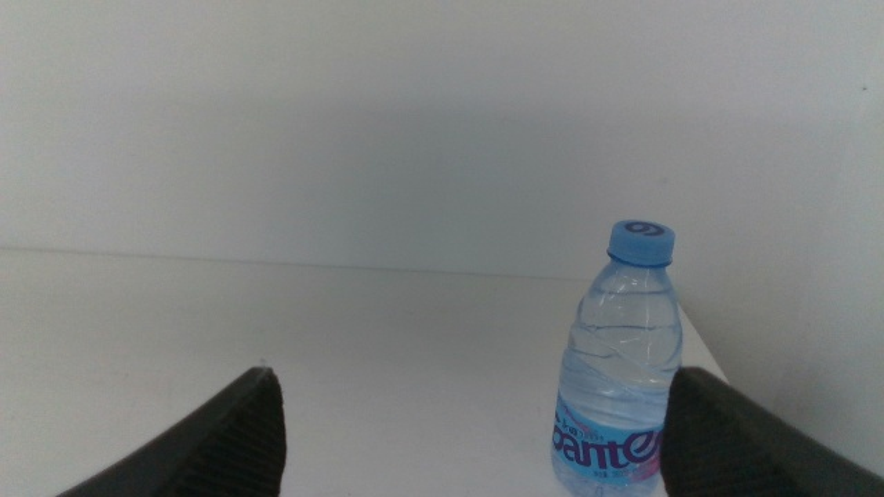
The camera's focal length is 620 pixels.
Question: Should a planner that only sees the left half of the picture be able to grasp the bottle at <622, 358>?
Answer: no

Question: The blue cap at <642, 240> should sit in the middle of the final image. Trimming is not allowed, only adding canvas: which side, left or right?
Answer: right

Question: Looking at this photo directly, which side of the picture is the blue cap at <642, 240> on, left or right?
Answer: right

